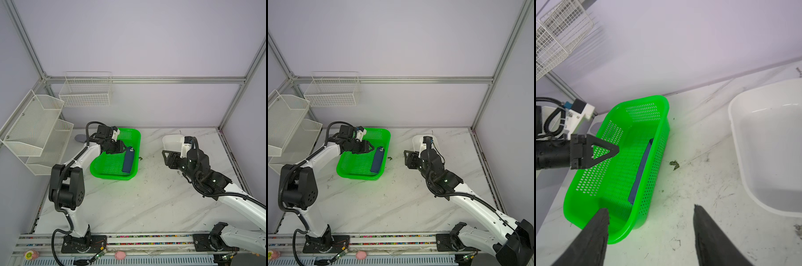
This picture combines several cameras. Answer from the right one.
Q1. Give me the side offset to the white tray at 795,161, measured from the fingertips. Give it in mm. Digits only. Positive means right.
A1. +284

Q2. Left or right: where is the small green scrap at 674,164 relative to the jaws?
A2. right

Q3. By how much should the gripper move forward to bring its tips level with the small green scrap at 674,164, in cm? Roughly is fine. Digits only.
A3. 27

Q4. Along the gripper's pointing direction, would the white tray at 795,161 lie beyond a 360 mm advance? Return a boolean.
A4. False

